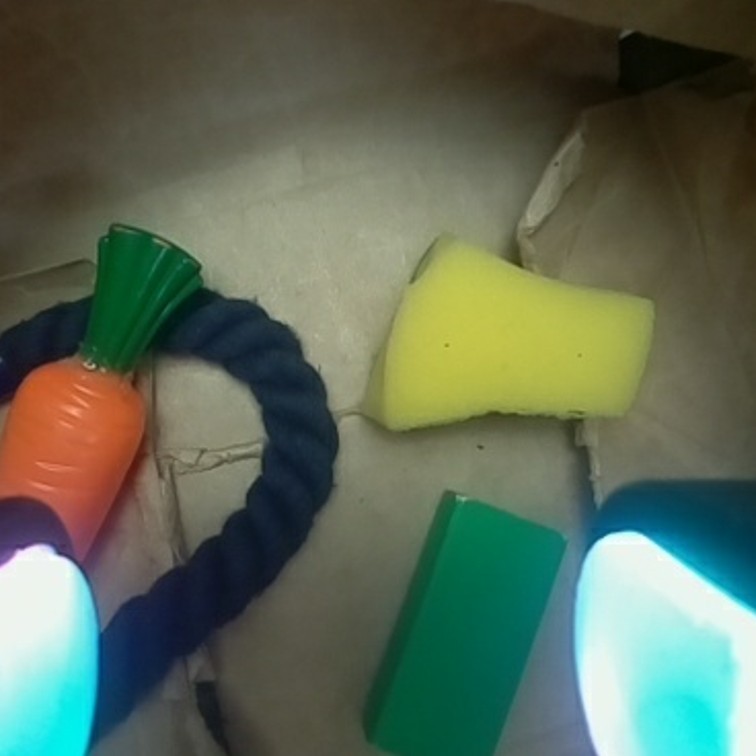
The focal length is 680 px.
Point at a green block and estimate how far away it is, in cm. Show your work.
Pixel: (479, 590)
Endpoints: (399, 615), (527, 660)
Span in pixels = √((527 − 399)² + (660 − 615)²) = 136 px
True span ≈ 3.1 cm
Depth = focal length × true span ÷ span in pixels = 680 × 3.1 ÷ 136 = 15.5 cm
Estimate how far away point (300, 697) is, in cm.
16.2
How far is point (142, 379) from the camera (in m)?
0.168
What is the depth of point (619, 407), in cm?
14.1
